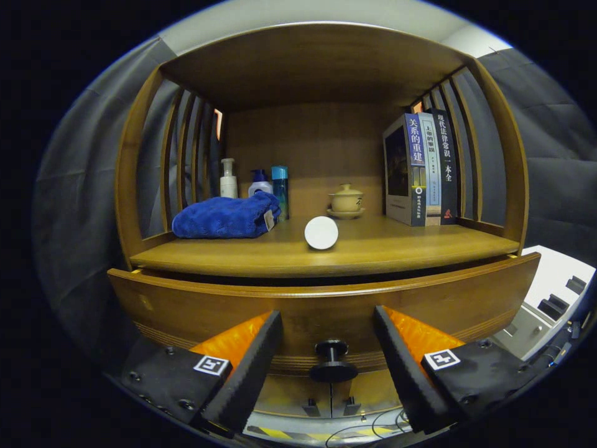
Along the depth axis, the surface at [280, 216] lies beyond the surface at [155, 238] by 0.198 m.
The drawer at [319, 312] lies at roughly 0.139 m from the camera.
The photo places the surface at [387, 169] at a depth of 0.445 m.
